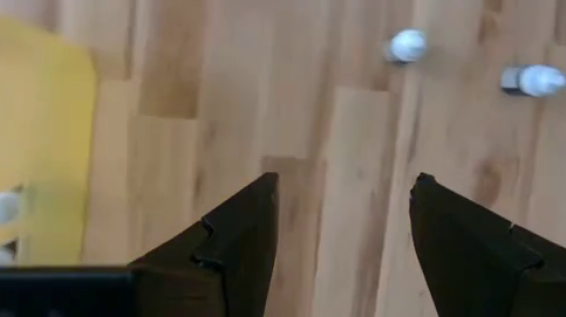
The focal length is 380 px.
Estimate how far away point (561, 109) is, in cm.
25.0
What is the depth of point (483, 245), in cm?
6.9
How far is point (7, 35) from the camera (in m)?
0.241
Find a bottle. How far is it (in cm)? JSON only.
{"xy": [529, 80], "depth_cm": 21.8}
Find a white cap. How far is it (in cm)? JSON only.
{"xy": [406, 50], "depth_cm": 21.1}
